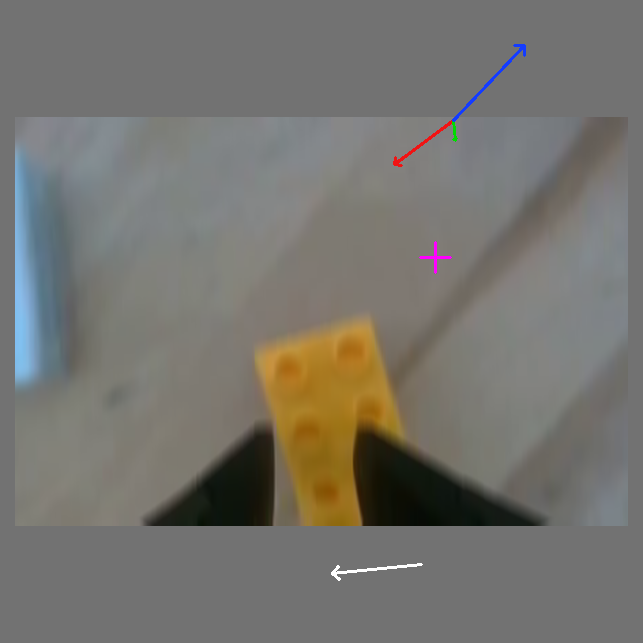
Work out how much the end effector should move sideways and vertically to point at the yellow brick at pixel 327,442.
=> right: 0.2 in and down: 0.1 in
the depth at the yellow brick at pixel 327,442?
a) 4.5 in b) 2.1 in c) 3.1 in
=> a
